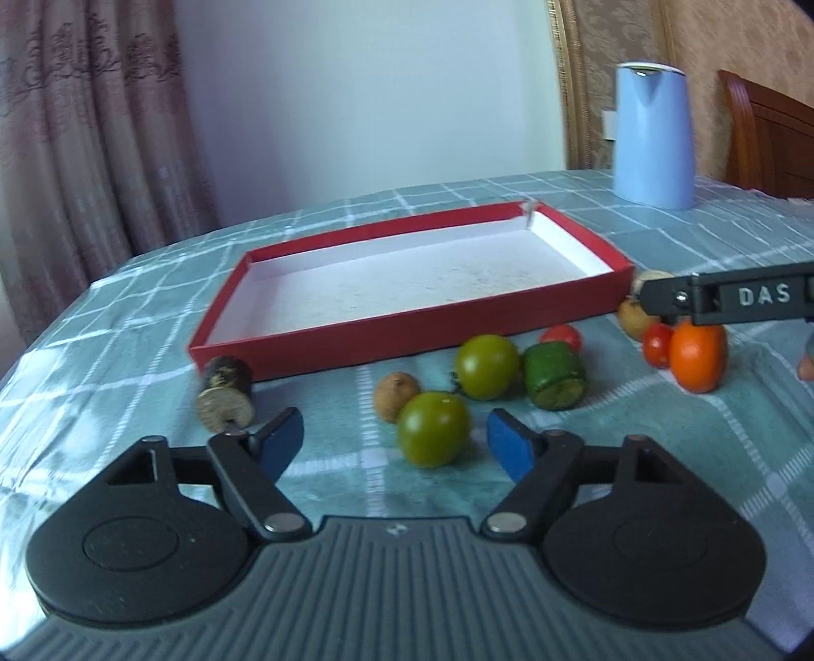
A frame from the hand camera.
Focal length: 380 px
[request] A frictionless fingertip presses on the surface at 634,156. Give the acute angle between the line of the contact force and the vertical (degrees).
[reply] 85 deg
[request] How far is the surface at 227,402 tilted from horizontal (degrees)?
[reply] 87 deg
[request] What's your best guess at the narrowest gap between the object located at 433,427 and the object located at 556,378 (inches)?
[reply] 1.5 inches
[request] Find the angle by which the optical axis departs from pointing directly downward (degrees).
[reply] 57 deg
